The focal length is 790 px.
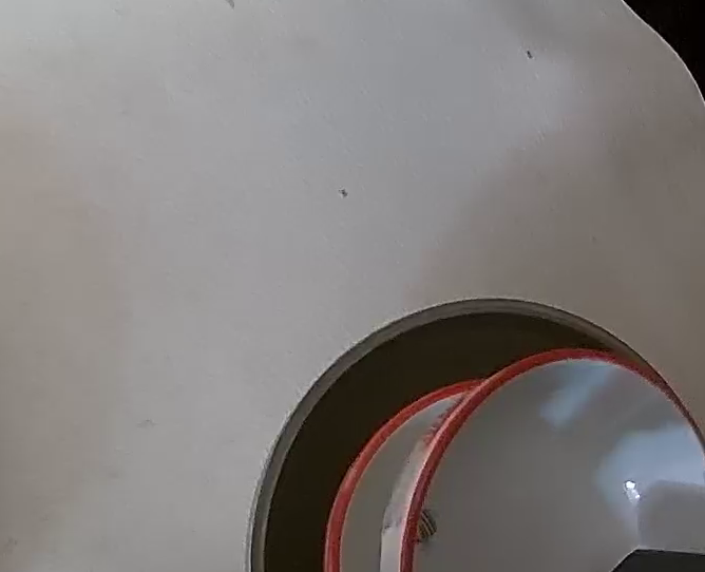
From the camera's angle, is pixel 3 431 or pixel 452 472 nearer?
pixel 452 472

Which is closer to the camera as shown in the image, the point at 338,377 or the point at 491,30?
the point at 338,377

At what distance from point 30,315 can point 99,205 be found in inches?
1.52

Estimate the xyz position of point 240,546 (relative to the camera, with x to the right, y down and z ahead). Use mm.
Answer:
(-32, 72, 209)

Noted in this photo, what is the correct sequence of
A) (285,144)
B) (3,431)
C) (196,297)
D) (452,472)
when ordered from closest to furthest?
(452,472) → (3,431) → (196,297) → (285,144)

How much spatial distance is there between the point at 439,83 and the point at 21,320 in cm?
16.0

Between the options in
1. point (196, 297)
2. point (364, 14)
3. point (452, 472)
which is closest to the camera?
point (452, 472)

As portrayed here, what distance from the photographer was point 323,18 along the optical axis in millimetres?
268

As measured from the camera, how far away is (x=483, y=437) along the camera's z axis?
0.16m

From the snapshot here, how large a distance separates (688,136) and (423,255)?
13.5 cm

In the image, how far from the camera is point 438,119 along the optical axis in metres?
0.27

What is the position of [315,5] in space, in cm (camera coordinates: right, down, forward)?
(-1.5, -10.1, 26.9)

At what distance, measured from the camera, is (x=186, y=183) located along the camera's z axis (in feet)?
0.78

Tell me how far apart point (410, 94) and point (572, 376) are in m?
0.14

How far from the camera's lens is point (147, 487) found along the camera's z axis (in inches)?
8.16

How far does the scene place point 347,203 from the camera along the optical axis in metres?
0.25

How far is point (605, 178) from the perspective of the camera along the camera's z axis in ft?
0.92

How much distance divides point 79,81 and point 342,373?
5.38 inches

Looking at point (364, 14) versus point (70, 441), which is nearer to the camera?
point (70, 441)

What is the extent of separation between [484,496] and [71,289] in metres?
0.13

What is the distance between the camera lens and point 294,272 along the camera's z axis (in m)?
0.24

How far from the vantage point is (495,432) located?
0.16 m

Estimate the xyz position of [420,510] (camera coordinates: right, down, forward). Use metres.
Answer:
(0.012, 0.042, 0.141)
